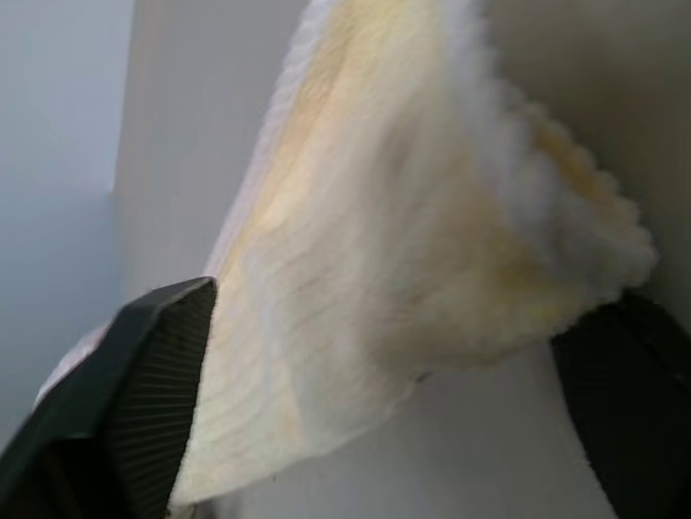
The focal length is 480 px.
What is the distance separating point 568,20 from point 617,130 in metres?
0.023

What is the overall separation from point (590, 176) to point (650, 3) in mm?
28

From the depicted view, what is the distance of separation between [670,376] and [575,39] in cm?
5.8

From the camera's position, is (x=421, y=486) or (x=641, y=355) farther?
(x=421, y=486)

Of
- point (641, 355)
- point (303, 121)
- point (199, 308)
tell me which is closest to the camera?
point (641, 355)

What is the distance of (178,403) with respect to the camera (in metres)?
0.079

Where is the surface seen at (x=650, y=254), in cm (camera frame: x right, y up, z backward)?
(4.5, 0.1, -7.2)

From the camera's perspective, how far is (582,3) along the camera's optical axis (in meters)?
0.083

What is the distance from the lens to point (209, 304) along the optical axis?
3.83 inches

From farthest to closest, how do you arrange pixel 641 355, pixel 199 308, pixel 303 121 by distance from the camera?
pixel 303 121, pixel 199 308, pixel 641 355

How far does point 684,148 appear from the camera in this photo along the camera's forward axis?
7.3 centimetres

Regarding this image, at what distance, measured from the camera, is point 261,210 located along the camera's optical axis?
0.161 meters

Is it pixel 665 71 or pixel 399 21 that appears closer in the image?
pixel 665 71

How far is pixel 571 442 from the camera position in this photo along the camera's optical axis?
8.1 cm

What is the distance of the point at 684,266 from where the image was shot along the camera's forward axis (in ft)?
0.237

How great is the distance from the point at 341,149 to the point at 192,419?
7.7 cm

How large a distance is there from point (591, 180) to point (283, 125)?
9.4 centimetres

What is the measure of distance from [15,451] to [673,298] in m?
0.091

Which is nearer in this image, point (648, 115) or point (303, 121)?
point (648, 115)

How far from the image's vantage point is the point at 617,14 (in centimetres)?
7.9

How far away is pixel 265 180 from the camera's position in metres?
0.157

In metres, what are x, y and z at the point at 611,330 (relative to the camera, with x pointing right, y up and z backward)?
(0.039, -0.010, -0.071)

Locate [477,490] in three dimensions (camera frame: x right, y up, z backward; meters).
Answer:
(0.028, -0.048, -0.101)
